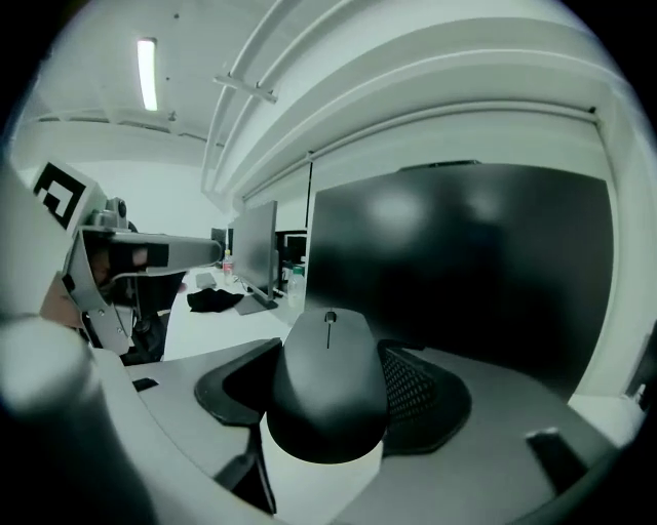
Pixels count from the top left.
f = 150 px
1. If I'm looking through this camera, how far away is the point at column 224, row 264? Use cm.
About 86.0 cm.
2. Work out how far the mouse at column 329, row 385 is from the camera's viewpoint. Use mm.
It's about 62 mm away.
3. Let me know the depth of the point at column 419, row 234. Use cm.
19.7 cm.
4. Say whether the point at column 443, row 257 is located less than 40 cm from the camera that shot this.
yes
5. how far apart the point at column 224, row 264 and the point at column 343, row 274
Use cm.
It comes to 88.9 cm.
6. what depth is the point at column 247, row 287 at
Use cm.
It's about 85.5 cm away.
